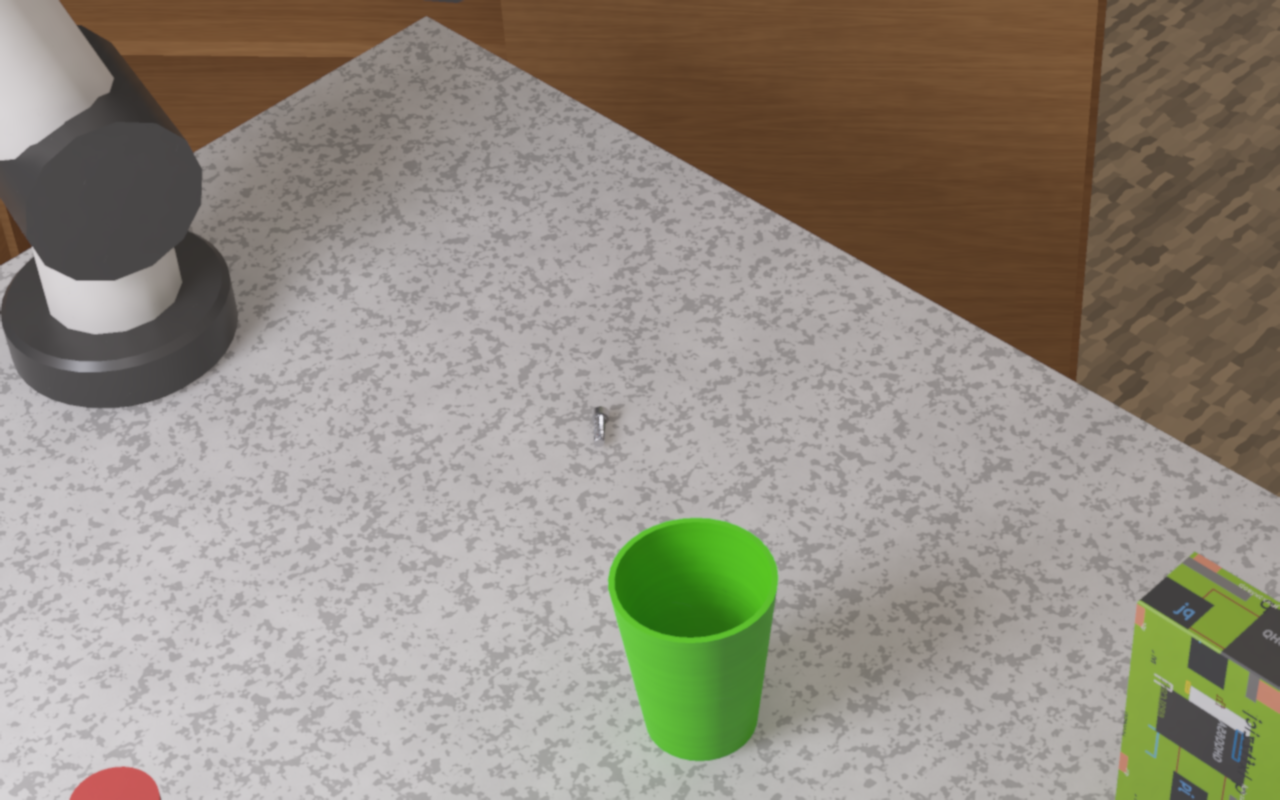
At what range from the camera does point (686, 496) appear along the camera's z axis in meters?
1.35

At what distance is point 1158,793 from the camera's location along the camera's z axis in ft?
3.69

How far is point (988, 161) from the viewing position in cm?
194.8

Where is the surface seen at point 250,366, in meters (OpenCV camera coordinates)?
(-0.217, -0.019, 1.441)

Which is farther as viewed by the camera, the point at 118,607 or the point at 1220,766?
the point at 118,607

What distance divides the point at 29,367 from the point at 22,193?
0.14 meters

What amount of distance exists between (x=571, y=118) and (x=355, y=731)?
0.49m

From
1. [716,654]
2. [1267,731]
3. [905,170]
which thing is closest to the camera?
[1267,731]

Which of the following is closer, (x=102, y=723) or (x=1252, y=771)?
(x=1252, y=771)

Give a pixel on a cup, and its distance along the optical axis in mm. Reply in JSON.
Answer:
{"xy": [694, 600], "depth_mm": 1226}

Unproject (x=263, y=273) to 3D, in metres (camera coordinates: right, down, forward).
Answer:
(-0.219, -0.073, 1.500)

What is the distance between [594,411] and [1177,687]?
0.42 m

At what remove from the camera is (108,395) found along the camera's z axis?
1410mm

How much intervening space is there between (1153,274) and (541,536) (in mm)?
1324

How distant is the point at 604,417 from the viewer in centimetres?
138.6

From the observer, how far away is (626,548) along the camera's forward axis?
3.898ft

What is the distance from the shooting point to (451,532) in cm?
133.8

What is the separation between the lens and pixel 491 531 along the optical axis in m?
1.34
